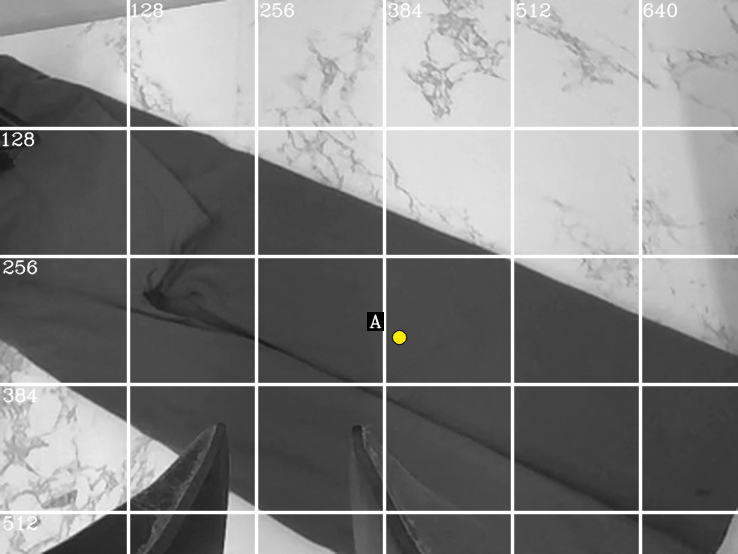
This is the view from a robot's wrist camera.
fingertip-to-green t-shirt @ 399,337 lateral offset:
right 2.8 inches
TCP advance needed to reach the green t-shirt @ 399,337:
7.9 inches
